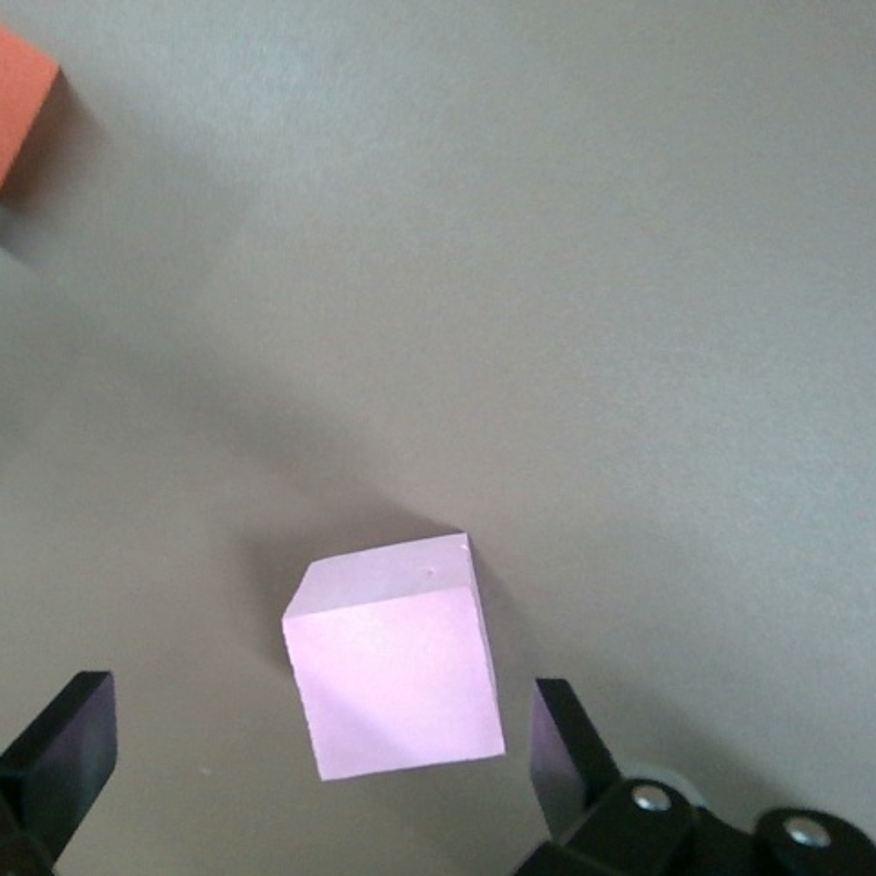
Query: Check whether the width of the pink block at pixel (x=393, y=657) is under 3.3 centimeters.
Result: no
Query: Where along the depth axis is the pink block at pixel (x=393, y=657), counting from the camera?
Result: approx. 8.9 inches
